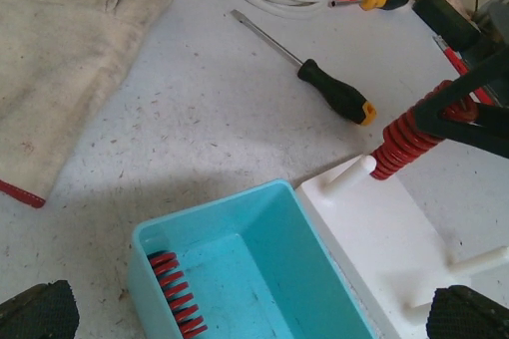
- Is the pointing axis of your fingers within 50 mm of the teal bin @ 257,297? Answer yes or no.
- no
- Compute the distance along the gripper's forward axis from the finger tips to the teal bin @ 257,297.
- Roughly 143 mm.
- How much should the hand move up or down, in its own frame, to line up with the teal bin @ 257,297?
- Down 133 mm.
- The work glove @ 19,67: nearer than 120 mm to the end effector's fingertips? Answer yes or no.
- no
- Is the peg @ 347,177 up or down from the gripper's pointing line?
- Down.
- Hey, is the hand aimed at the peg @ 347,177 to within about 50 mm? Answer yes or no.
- no
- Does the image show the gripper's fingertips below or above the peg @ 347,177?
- Below.
